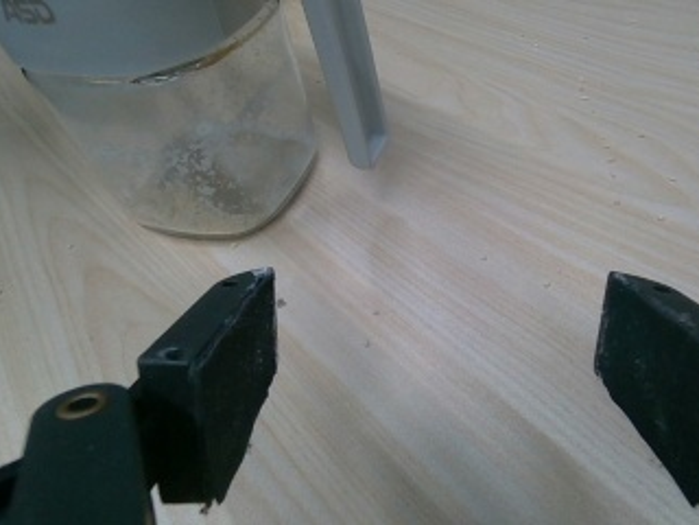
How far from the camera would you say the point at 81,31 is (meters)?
roughly 0.125m
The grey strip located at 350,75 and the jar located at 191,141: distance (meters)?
roughly 0.055m
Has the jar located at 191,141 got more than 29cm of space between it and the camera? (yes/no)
no
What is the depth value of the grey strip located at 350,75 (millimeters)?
roughly 139mm
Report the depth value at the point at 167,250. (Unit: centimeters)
roughly 18.6cm
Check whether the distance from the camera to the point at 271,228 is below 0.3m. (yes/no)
yes
